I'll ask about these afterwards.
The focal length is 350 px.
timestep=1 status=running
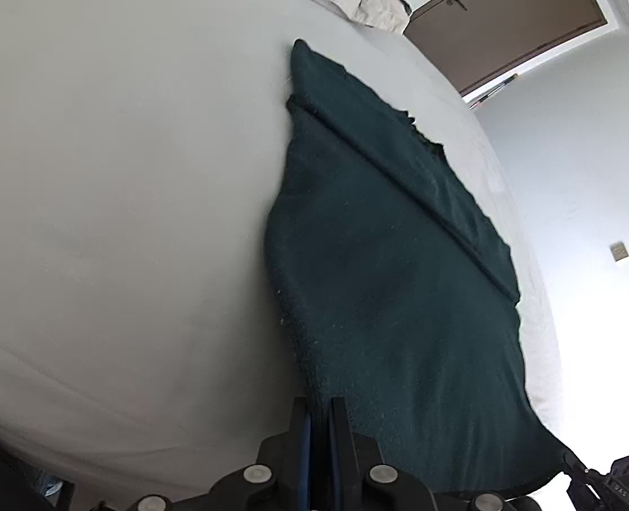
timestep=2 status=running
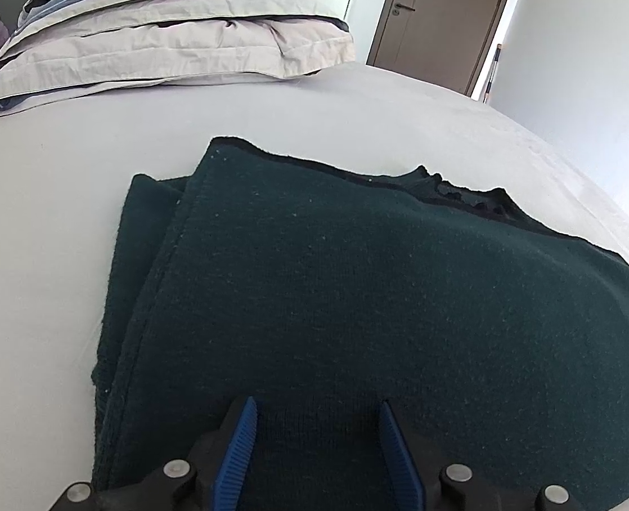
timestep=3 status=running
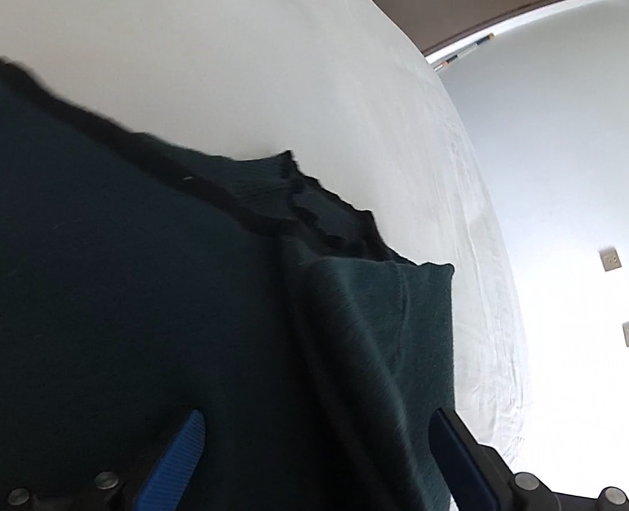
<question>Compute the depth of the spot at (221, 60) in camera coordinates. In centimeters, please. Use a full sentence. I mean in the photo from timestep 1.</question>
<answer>The z-distance from the camera to the spot at (221, 60) is 28.0 centimeters.</answer>
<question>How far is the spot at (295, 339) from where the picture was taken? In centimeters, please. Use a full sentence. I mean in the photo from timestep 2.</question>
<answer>The depth of the spot at (295, 339) is 13.2 centimeters.</answer>
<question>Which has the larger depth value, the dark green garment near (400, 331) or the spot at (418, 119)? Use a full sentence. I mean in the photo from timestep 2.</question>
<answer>Ranking the dark green garment near (400, 331) and the spot at (418, 119) by depth, the farther comes out as the spot at (418, 119).</answer>
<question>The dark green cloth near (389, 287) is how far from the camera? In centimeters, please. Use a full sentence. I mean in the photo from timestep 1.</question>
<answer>Relative to the camera, the dark green cloth near (389, 287) sits at a depth of 28.2 centimeters.</answer>
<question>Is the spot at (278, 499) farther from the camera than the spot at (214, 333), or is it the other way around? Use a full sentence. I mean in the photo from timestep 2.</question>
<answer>Given the spot at (278, 499) and the spot at (214, 333), the farther one from the lens is the spot at (214, 333).</answer>
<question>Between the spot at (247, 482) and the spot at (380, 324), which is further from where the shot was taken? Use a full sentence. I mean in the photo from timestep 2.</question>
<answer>Between the spot at (380, 324) and the spot at (247, 482), the greater distance from the camera belongs to the spot at (380, 324).</answer>
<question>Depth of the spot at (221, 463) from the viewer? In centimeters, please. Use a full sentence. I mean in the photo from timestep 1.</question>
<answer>The distance between the camera and the spot at (221, 463) comes out to 13.8 centimeters.</answer>
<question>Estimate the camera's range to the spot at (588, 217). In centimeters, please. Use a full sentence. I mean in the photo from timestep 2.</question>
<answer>The camera sees the spot at (588, 217) at a depth of 43.5 centimeters.</answer>
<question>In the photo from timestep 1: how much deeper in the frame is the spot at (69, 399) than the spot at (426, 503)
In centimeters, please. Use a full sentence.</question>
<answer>The distance from the camera to the spot at (69, 399) minus the distance to the spot at (426, 503) comes out to 4.8 centimeters.</answer>
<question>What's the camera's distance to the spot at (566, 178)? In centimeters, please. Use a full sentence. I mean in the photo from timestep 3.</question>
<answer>The picture puts the spot at (566, 178) at a depth of 130.4 centimeters.</answer>
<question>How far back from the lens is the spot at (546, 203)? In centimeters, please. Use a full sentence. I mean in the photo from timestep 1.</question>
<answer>The picture puts the spot at (546, 203) at a depth of 167.0 centimeters.</answer>
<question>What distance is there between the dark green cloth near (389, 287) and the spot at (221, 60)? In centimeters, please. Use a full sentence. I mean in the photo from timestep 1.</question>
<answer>The Euclidean distance from the dark green cloth near (389, 287) to the spot at (221, 60) measures 25.8 centimeters.</answer>
